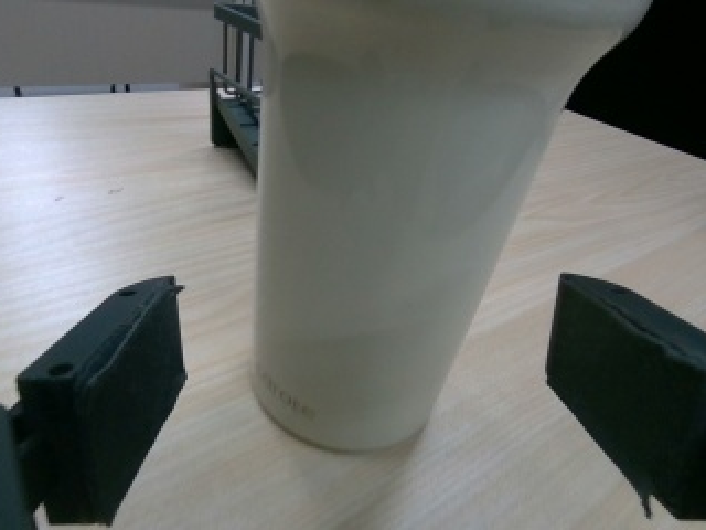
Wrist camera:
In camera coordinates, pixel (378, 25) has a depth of 9.6 cm.
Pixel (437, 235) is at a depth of 12.6 cm.
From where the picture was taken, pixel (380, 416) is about 16.6 cm away.
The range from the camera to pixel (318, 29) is 10.4 cm.
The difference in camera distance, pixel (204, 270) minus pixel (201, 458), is 9.3 cm.
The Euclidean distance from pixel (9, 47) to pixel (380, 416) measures 166.8 cm.
